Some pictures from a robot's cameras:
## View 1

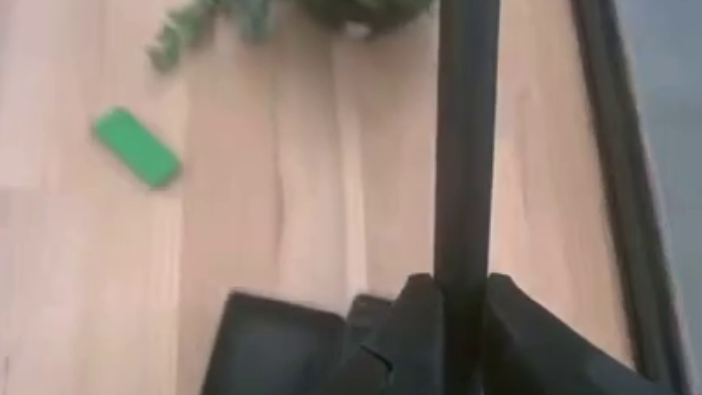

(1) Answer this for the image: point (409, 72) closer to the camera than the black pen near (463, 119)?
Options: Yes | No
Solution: No
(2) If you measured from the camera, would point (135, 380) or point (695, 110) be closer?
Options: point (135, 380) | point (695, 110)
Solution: point (135, 380)
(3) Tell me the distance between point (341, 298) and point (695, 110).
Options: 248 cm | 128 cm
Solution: 128 cm
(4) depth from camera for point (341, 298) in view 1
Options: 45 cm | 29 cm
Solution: 29 cm
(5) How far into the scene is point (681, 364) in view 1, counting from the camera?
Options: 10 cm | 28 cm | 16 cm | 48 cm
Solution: 28 cm
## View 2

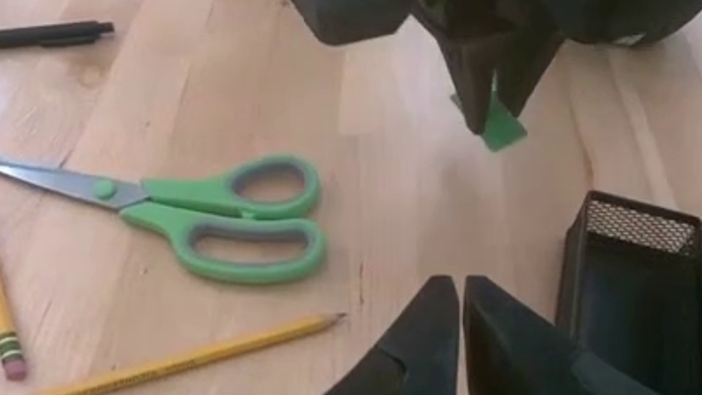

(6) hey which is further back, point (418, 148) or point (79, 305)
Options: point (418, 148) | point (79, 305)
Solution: point (418, 148)
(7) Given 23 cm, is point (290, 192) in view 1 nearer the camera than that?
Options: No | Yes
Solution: No
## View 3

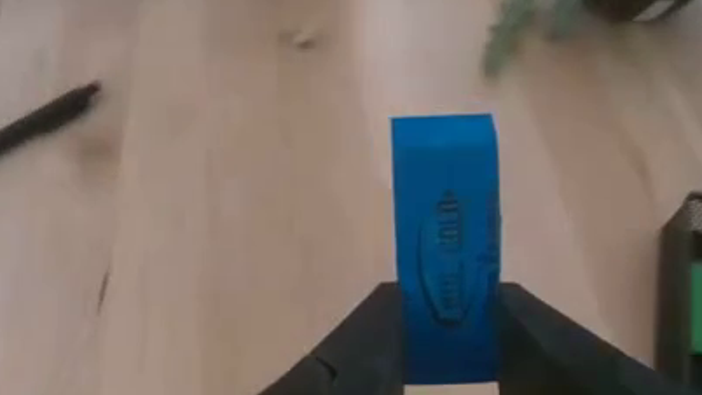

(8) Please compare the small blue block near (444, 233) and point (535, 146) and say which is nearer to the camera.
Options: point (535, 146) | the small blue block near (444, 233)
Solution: the small blue block near (444, 233)
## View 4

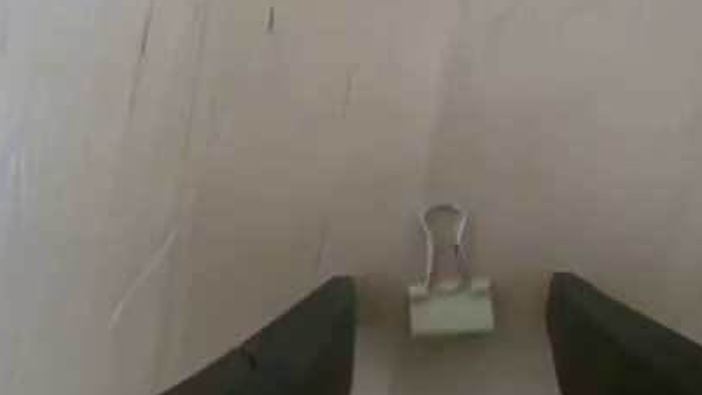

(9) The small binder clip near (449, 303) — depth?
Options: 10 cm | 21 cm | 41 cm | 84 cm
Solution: 10 cm
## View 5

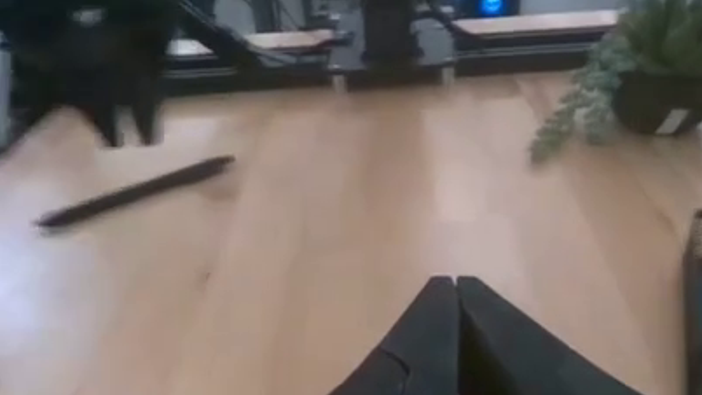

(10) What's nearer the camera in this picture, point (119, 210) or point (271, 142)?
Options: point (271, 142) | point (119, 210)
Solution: point (119, 210)
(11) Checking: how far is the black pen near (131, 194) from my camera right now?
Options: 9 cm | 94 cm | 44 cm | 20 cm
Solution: 44 cm
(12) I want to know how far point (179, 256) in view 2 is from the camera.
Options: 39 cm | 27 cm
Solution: 27 cm
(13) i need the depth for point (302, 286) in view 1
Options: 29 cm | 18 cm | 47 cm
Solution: 29 cm
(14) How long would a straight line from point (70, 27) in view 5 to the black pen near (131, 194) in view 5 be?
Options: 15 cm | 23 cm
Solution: 15 cm
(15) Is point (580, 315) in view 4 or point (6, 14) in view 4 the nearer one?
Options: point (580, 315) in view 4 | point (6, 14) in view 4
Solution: point (580, 315) in view 4
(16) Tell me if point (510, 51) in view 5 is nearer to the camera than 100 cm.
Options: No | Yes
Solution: Yes
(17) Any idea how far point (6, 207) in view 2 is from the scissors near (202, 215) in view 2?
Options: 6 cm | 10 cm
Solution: 10 cm
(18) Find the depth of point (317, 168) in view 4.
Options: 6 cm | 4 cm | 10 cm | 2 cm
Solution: 10 cm
